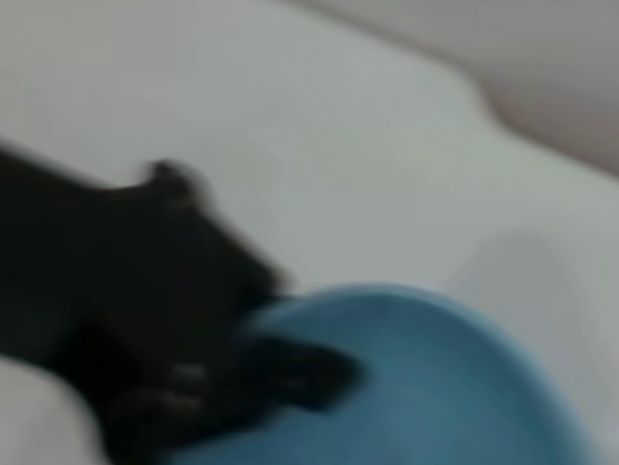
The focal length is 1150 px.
Depth estimate for pixel (408, 244), please.
Options: 282 mm | 503 mm
503 mm
depth of pixel (0, 73)
Options: 351 mm | 669 mm | 1275 mm | 184 mm
669 mm
From where this photo was taken, how far away is pixel (555, 294)?
Options: 464 mm | 975 mm
464 mm
What's the as-the-crow-flies distance from pixel (549, 364) to pixel (469, 50)?
Options: 180 mm | 782 mm | 375 mm
180 mm
Based on this photo, what's the distance between pixel (408, 244) and pixel (555, 294)?
Options: 157 mm | 343 mm | 72 mm
72 mm
From the camera, how far is pixel (549, 364)?
Options: 917 mm | 103 mm | 214 mm | 443 mm
443 mm
Could you estimate how far pixel (385, 178) is from the camera?
Options: 536 mm | 840 mm | 1316 mm
536 mm
So how far away from us is pixel (469, 50) in this picture?
Options: 143 mm | 281 mm | 1094 mm | 555 mm
555 mm
